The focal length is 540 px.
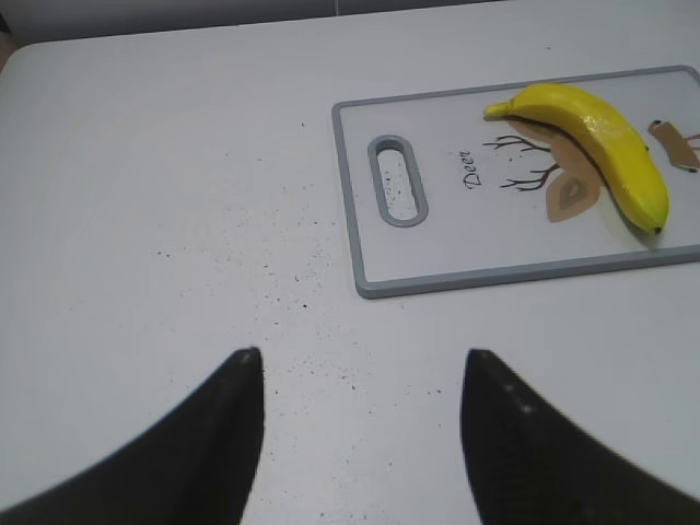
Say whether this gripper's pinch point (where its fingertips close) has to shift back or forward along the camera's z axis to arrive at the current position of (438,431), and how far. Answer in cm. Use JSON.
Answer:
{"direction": "forward", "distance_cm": 21.5}

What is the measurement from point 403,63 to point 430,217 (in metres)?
0.22

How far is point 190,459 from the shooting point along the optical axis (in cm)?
7.5

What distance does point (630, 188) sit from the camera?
16.04 inches

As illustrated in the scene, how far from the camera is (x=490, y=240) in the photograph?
0.42m

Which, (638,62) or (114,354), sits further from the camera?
(638,62)

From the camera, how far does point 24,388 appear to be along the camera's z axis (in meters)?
0.36

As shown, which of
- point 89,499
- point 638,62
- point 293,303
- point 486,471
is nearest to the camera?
point 89,499

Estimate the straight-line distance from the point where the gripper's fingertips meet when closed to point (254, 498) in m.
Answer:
0.23

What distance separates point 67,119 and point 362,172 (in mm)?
307

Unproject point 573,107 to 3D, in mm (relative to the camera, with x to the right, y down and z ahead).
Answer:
(187, -118, 459)

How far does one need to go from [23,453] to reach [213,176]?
0.25m

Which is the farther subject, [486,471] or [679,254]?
[679,254]

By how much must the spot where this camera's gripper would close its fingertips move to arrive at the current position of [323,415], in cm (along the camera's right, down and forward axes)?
(-2.1, 7.5, 22.4)

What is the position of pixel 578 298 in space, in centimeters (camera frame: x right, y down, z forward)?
(16.2, 3.7, 38.9)

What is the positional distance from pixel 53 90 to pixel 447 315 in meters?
0.48

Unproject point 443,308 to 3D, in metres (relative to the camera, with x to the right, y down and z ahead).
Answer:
(0.065, 0.045, 0.388)

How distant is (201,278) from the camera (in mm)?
415

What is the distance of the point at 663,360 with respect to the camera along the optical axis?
35.7cm

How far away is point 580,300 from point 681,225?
110 mm

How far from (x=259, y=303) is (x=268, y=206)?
97 millimetres

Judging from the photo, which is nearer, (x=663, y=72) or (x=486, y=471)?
(x=486, y=471)

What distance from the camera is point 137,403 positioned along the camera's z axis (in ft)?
1.17

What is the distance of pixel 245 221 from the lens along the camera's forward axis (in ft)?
1.47

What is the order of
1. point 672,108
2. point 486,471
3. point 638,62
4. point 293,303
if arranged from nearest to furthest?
point 486,471
point 293,303
point 672,108
point 638,62

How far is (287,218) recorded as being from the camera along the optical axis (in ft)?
1.47

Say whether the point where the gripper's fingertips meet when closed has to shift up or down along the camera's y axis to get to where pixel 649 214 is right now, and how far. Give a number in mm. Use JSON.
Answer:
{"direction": "up", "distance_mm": 56}
